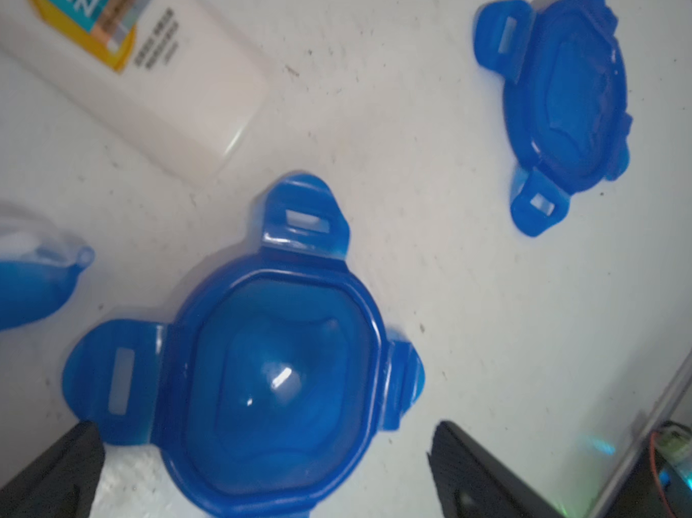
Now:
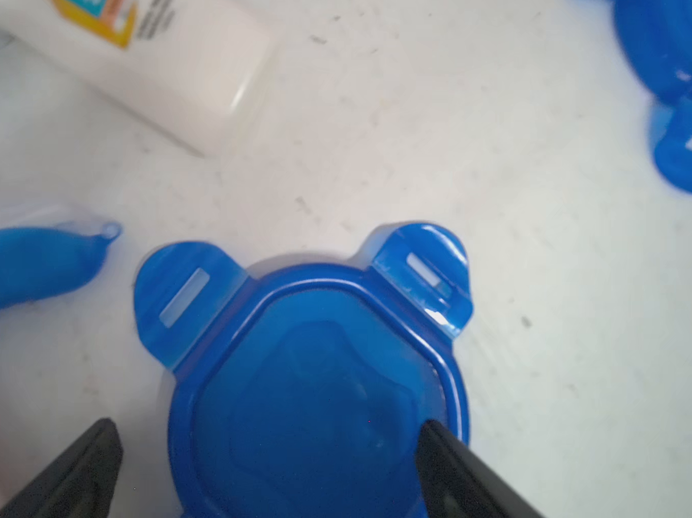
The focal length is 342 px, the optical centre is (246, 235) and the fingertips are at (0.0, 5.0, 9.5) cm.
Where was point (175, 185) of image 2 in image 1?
[147, 205]
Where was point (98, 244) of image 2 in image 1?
[72, 273]
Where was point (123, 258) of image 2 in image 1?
[92, 279]
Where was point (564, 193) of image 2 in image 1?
[457, 230]
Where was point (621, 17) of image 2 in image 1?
[508, 96]
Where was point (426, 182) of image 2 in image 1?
[368, 215]
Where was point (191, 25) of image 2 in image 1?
[194, 61]
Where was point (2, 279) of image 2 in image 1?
out of view
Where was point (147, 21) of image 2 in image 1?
[147, 48]
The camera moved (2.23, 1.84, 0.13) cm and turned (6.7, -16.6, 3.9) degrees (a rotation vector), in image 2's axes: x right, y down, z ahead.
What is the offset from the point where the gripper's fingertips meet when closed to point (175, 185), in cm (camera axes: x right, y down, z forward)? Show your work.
In image 1: (147, 205)
Lens distortion: small
Without the rotation = (147, 205) rotated by (-6.7, 16.6, -3.9) degrees = (248, 249)
Shift in x = 248 - 175 = 73 px
Pixels from centre = 248 - 246 = 2 px
Depth = (focal length * move right - pixels from centre * move ahead) / shift = (342 * 2.23 - 2 * 0.13) / 73 = (762.66 - 0.26) / 73 = 762.4 / 73 = 10.4 cm
Right of the camera = (x - centre x) * depth / focal length = (175 - 246) * 10.4 / 342 = -2.2 cm
Down from the camera = (y - centre y) * depth / focal length = (185 - 235) * 10.4 / 342 = -1.5 cm
From the fingertips = (right, down, depth) - fingertips = (-2.2, -1.5, 10.4) - (0.0, 5.0, 9.5) = (-2.2, -6.5, 0.9) cm
Would closing now pinch that exact spot? no
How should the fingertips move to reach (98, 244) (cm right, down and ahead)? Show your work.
In image 1: (72, 273)
Lens distortion: small
Without the rotation = (72, 273) rotated by (-6.7, 16.6, -3.9) degrees = (185, 317)
Shift in x = 185 - 98 = 87 px
Pixels from centre = 185 - 246 = -61 px
Depth = (focal length * move right - pixels from centre * move ahead) / shift = (342 * 2.23 - (-61) * 0.13) / 87 = (762.66 - (-7.93)) / 87 = 770.59 / 87 = 8.9 cm
Right of the camera = (x - centre x) * depth / focal length = (98 - 246) * 8.9 / 342 = -3.9 cm
Down from the camera = (y - centre y) * depth / focal length = (244 - 235) * 8.9 / 342 = 0.2 cm
From the fingertips = (right, down, depth) - fingertips = (-3.9, 0.2, 8.9) - (0.0, 5.0, 9.5) = (-3.9, -4.8, -0.6) cm
Would closing now pinch that exact spot? no
